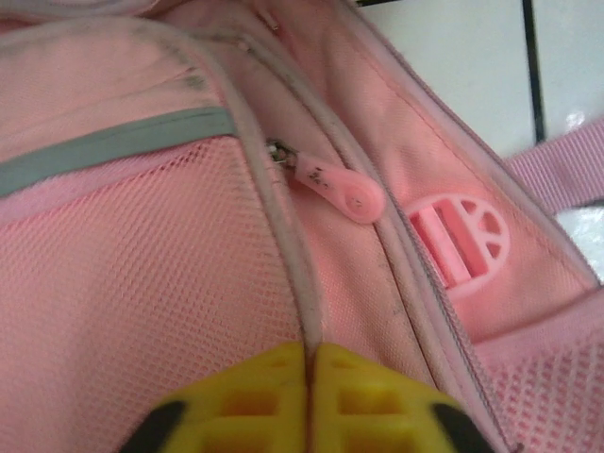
less depth (the round rubber badge @ (461, 241) vs the surface at (82, 395))	the surface at (82, 395)
depth at the surface at (217, 120)	0.106m
3D distance between the surface at (519, 323) and the round rubber badge @ (461, 241)	0.031m
the surface at (596, 210) z-depth	0.132m
viewer distance to the surface at (519, 323)	0.116m
the surface at (428, 289) distance from viewpoint	0.102m
